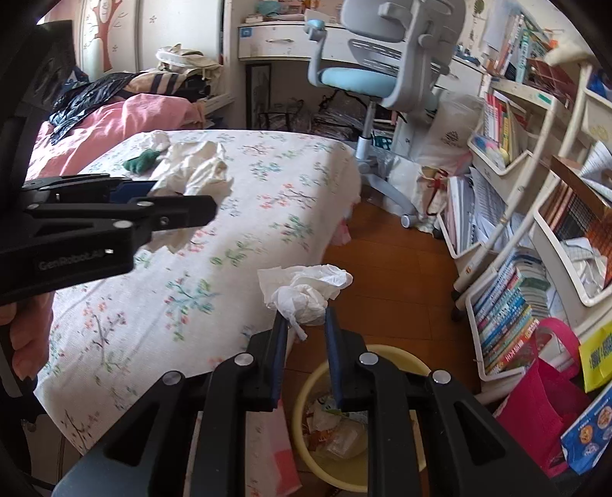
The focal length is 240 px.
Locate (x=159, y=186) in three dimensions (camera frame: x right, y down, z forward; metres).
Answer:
(-0.092, -0.040, 0.125)

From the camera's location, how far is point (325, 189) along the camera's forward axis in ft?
0.886

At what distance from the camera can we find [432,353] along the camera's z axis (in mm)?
542

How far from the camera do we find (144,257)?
17.4 cm

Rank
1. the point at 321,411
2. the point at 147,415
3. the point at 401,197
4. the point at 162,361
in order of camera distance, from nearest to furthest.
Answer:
the point at 147,415 → the point at 162,361 → the point at 321,411 → the point at 401,197

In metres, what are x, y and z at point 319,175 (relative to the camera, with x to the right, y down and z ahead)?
(0.016, -0.089, 0.279)

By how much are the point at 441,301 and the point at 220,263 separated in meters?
0.719

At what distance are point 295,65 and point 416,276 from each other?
1496 mm

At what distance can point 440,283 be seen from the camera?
0.715 metres

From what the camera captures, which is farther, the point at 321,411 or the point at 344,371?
the point at 321,411

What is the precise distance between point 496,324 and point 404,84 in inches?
25.88

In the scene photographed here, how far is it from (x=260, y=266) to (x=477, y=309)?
25.18 inches

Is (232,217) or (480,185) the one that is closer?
(232,217)

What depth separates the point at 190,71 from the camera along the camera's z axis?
2.377 feet

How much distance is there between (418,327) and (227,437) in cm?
68.1

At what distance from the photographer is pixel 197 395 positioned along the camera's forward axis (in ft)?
0.204

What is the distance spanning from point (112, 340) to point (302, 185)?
0.775 feet

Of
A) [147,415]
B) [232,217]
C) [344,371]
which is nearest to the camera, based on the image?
[147,415]

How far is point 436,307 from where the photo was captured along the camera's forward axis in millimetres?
648

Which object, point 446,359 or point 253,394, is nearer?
point 253,394

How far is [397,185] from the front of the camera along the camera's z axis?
88.1 centimetres

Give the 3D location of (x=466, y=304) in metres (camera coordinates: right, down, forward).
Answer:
(0.428, 0.145, 0.511)

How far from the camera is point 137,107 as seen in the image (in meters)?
0.481
